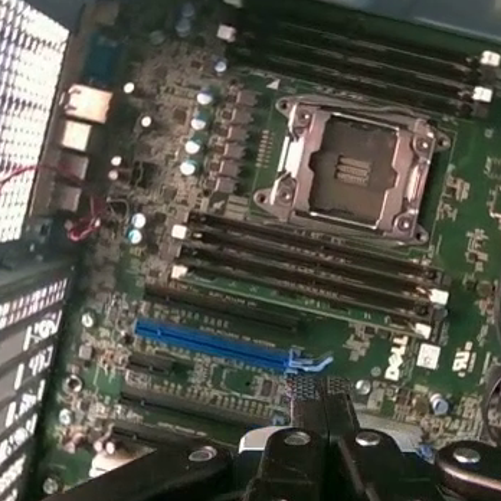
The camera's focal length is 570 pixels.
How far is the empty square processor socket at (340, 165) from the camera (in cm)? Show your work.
Actual size ≈ 8.4 cm
Edges: (281, 155), (425, 180)
Size in the image = √((425 - 281)² + (180 - 155)²) = 146 px
Depth = focal length · actual size / size in the image = 570 · 8.4 / 146 = 32.8 cm
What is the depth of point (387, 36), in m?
0.327
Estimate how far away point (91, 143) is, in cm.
31.1
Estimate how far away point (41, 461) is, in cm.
33.1
